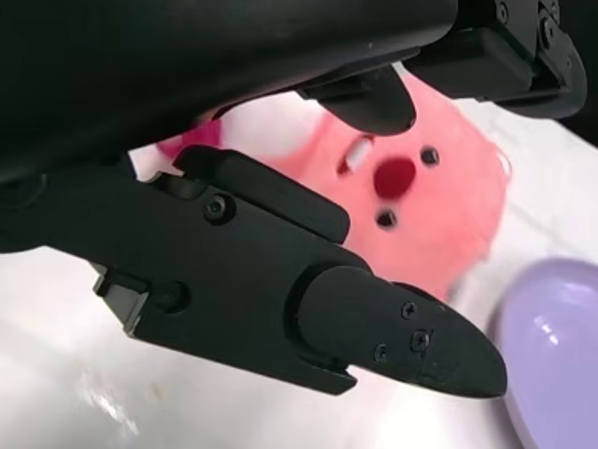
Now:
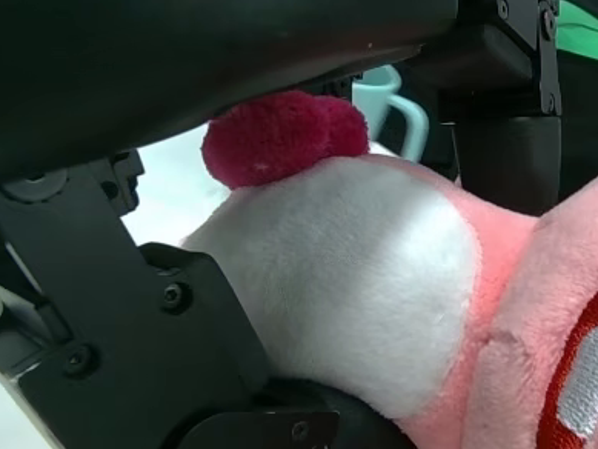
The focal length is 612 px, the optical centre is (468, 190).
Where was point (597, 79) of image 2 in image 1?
out of view
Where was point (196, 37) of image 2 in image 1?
on the gripper
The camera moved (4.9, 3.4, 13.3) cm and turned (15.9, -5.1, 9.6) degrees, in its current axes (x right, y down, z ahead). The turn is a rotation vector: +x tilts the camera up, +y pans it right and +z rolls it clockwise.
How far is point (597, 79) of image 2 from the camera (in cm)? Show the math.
Same point in image 1: out of view, so can't triangulate
Depth by eye ≈ 71.4 cm
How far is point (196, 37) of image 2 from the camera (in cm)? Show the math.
Same point in image 1: it moves with the camera, so can't triangulate
Depth by eye ≈ 6.0 cm
